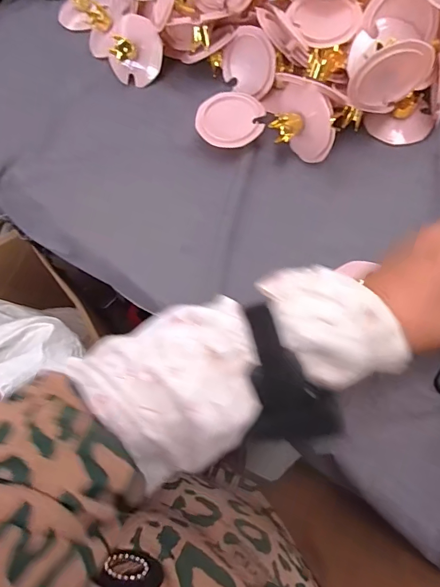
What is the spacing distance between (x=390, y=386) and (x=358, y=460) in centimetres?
7.0

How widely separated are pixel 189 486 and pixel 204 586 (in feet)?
0.515

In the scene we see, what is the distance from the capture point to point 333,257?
1.354 ft

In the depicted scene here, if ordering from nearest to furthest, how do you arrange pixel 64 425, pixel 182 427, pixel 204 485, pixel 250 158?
pixel 64 425 < pixel 182 427 < pixel 204 485 < pixel 250 158

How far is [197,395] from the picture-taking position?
0.256 m

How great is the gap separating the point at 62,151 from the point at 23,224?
103mm

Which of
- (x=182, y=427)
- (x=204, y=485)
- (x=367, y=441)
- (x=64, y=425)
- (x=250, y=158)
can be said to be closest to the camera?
(x=64, y=425)

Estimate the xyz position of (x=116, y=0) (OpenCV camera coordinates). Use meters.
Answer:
(-0.140, -0.395, 0.549)

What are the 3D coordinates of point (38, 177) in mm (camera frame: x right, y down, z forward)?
(-208, -132, 466)

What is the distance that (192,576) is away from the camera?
0.739 ft

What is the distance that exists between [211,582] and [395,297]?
7.80 inches

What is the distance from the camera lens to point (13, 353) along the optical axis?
0.474m

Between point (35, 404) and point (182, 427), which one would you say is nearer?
point (35, 404)

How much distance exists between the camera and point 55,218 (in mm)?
468

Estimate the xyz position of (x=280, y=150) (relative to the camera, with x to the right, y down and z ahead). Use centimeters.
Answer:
(6.8, -16.2, 46.2)

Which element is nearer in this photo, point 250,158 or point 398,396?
point 398,396

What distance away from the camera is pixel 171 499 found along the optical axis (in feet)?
1.174

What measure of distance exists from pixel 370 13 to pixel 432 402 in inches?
15.11

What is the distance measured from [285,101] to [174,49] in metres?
0.185

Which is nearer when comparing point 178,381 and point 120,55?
point 178,381

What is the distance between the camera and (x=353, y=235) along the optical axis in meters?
0.417

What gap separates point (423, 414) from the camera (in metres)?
0.355

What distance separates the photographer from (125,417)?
0.836 ft
